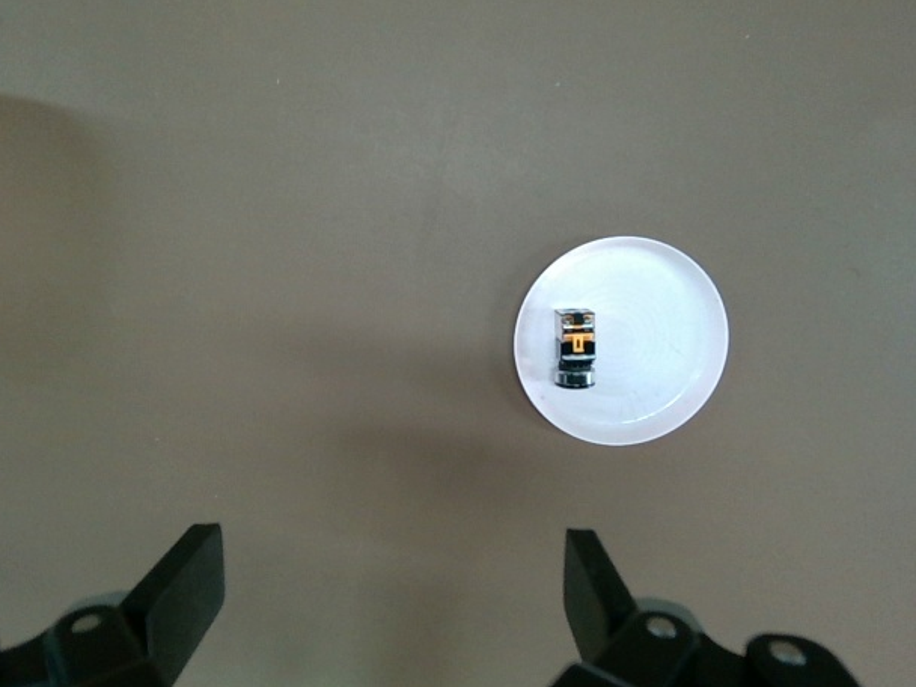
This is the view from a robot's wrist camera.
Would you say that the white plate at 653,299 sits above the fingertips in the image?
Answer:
yes
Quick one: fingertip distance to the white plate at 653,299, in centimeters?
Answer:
41.4 cm
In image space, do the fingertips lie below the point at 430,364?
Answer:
yes
